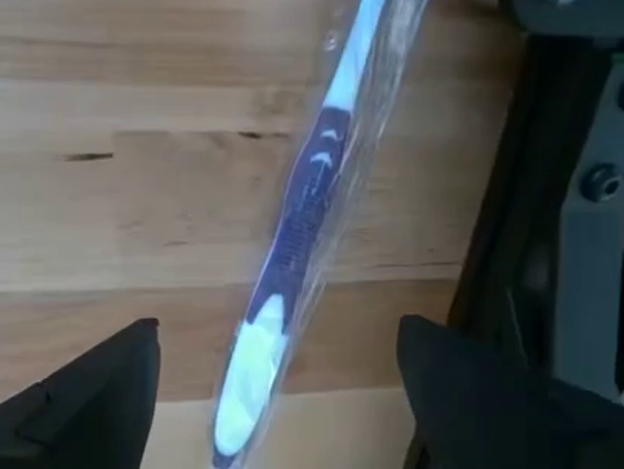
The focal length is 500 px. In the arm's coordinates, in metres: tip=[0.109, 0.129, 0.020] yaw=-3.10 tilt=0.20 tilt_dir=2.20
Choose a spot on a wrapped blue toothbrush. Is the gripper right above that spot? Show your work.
Wrapped blue toothbrush: at (300, 225)
Where the gripper would land: (265, 252)
Gap right in the picture: about 0.010 m
Gap up in the picture: about 0.007 m
Picture right, in the arm's axes = (cos(yaw), sin(yaw)) = (cos(-3.10), sin(-3.10)) = (-0.999, -0.042)
Picture up, in the arm's axes = (-sin(yaw), cos(yaw)) = (0.042, -0.999)
Move = gap right * picture right + gap up * picture up = 0.010 * (-0.999, -0.042) + 0.007 * (0.042, -0.999) = (-0.010, -0.007) m
Goal = tip + move = (0.109, 0.129) + (-0.010, -0.007) = (0.099, 0.122) m
Length of the move = sqrt((-0.010)^2 + (-0.007)^2) = 0.012 m
Lined up (within 0.02 m)? 0.012 < 0.02, so yes
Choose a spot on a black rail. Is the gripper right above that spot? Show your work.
Black rail: at (600, 203)
Where the gripper would land: (265, 252)
Gap right in the picture: about 0.073 m
Gap up in the picture: about 0.023 m
Picture right, in the arm's axes = (cos(yaw), sin(yaw)) = (cos(-3.10), sin(-3.10)) = (-0.999, -0.042)
Picture up, in the arm's axes = (-sin(yaw), cos(yaw)) = (0.042, -0.999)
Move = gap right * picture right + gap up * picture up = 0.073 * (-0.999, -0.042) + 0.023 * (0.042, -0.999) = (-0.072, -0.026) m
Goal = tip + move = (0.109, 0.129) + (-0.072, -0.026) = (0.037, 0.103) m
Length of the move = sqrt((-0.072)^2 + (-0.026)^2) = 0.077 m
Lined up (within 0.02 m)? 0.077 >= 0.02, so no
